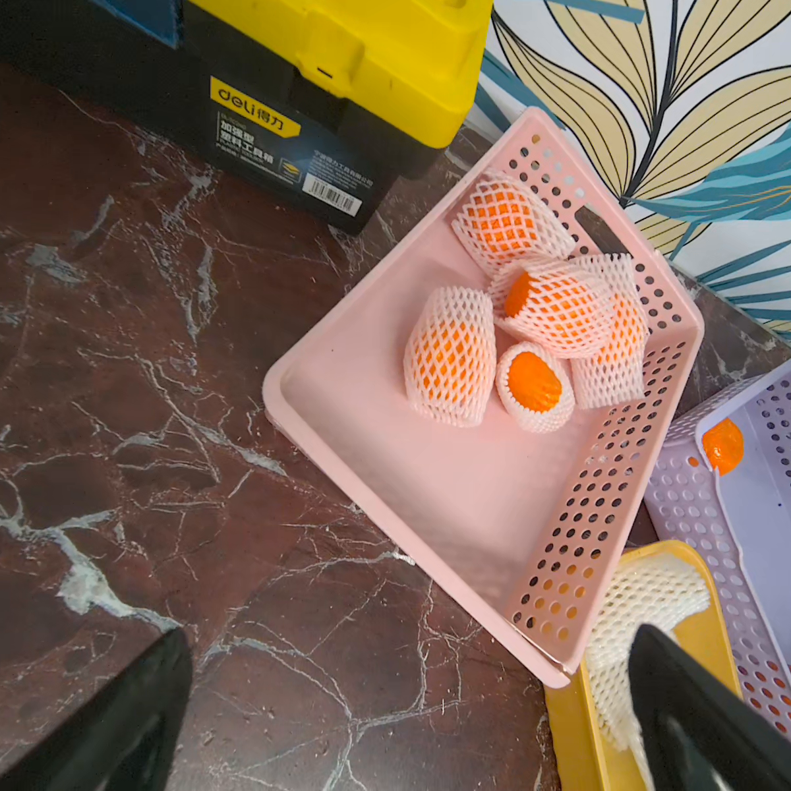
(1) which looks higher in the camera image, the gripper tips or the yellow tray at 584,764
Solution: the gripper tips
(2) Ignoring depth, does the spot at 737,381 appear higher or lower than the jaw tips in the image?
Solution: higher
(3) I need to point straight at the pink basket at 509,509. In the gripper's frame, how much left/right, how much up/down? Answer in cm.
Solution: 8.7 centimeters right, 16.5 centimeters down
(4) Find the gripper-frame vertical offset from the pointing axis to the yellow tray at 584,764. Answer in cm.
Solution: 27.0 centimeters down
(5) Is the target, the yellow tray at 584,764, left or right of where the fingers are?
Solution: right
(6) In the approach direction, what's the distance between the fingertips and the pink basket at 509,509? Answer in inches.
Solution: ~9.2 inches
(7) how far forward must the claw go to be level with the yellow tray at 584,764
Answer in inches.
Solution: ~4.1 inches
